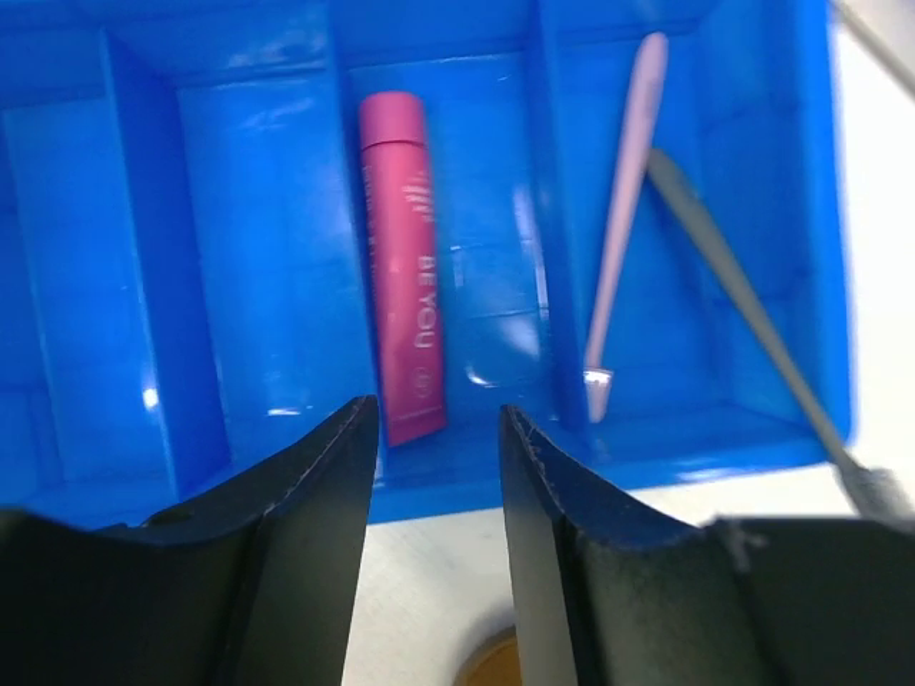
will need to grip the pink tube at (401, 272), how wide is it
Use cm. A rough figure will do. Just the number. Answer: 3
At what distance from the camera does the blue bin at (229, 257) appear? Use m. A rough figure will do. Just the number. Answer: 0.27
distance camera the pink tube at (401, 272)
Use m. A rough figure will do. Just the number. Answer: 0.24
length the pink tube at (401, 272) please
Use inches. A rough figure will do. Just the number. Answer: 6
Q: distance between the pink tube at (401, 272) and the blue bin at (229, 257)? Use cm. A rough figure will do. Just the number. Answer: 9
